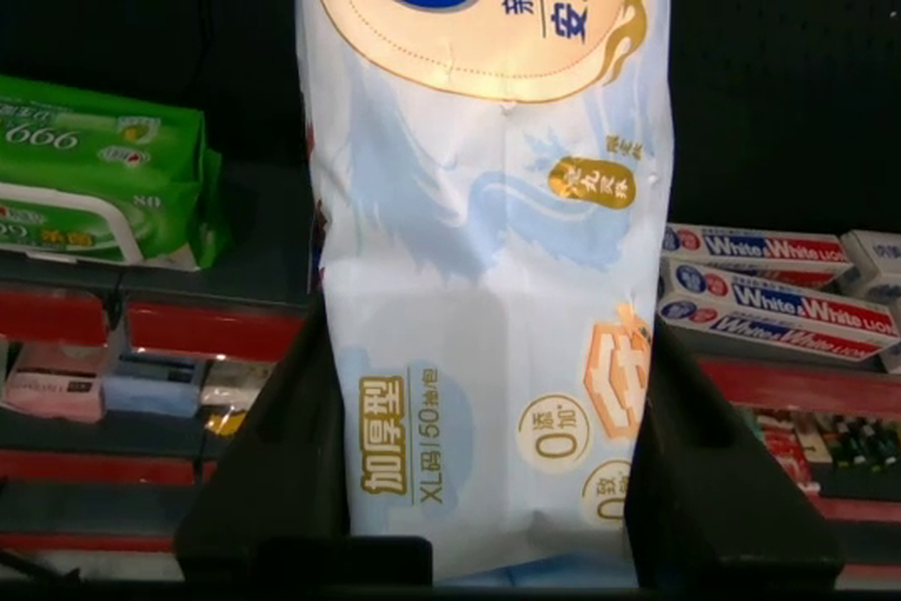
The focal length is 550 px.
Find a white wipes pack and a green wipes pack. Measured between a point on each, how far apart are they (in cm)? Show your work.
White wipes pack: at (489, 136), depth ~ 8.0 cm
Green wipes pack: at (62, 174), depth ~ 30.5 cm
Offset across the image ~ 21.4 cm
Depth offset = 30.5 - 8.0 = 22.5 cm
Distance = sqrt(offset across the image**2 + depth offset**2) = sqrt(21.4**2 + 22.5**2) = 31.1 cm
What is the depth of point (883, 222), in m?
0.592
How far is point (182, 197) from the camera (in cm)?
32.1
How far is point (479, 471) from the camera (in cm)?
8.7
